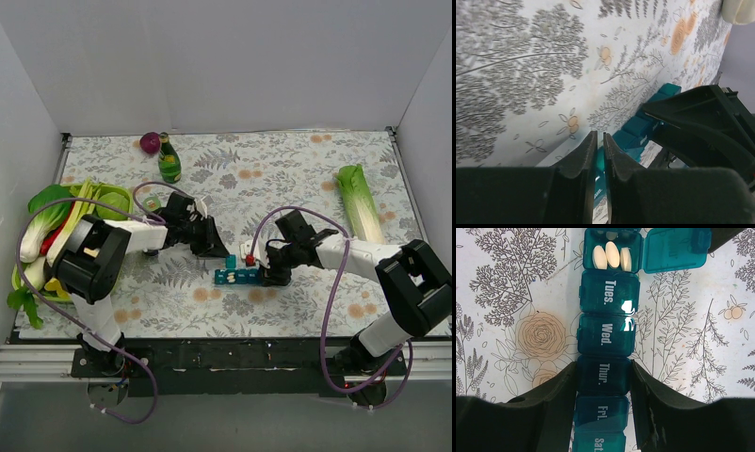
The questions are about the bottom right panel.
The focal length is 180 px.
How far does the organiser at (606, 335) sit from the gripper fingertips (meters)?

roughly 0.031 meters

